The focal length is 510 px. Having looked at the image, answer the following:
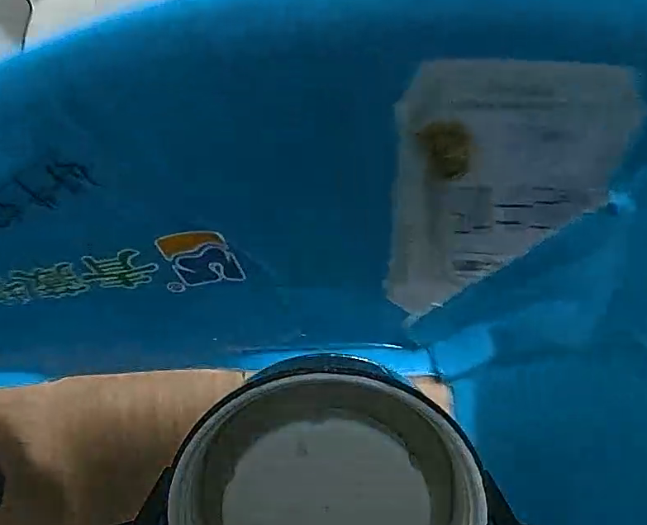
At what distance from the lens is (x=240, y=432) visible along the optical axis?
0.08m

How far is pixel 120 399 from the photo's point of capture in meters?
0.17

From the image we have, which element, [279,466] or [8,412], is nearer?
[279,466]

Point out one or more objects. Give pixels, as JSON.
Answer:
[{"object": "white shipping label", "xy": [511, 183]}]

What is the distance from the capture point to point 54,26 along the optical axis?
65.4 centimetres

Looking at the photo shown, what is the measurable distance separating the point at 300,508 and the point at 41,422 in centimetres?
13.6

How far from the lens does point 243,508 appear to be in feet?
0.25

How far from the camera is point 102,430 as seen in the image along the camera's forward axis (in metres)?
0.16

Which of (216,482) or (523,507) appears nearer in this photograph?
(216,482)

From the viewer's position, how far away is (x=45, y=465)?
16.1 centimetres

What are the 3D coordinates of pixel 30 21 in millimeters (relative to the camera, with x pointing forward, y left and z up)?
(671, 468, 416)

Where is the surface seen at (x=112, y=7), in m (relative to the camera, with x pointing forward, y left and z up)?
(0.634, 0.299, 0.383)

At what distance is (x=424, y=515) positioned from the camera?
0.08 metres

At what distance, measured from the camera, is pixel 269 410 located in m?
0.08

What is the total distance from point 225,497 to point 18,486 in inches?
5.52

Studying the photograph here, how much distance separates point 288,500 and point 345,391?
0.067 feet
